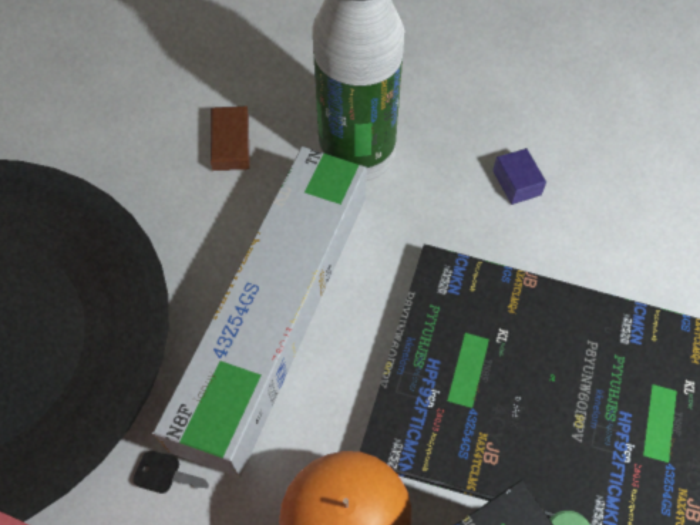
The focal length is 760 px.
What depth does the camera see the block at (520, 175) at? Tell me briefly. From where the picture was taken, the block at (520, 175) is about 0.495 m away.
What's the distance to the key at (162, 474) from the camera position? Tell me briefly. The estimated depth of the key at (162, 474) from the camera is 0.417 m.
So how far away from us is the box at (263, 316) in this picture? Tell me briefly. From the viewpoint of this photo, the box at (263, 316) is 0.424 m away.
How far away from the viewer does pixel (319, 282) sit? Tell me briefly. The range from the camera to pixel (319, 282) is 0.451 m.
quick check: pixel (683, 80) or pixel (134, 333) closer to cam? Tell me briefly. Between pixel (683, 80) and pixel (134, 333), the one more in the foreground is pixel (134, 333).
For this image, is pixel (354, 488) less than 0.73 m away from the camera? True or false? true
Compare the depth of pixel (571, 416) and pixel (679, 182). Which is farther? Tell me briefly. Of pixel (571, 416) and pixel (679, 182), the one with the larger depth is pixel (679, 182).
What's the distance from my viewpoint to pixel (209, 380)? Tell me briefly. The camera is separated from pixel (209, 380) by 0.407 m.
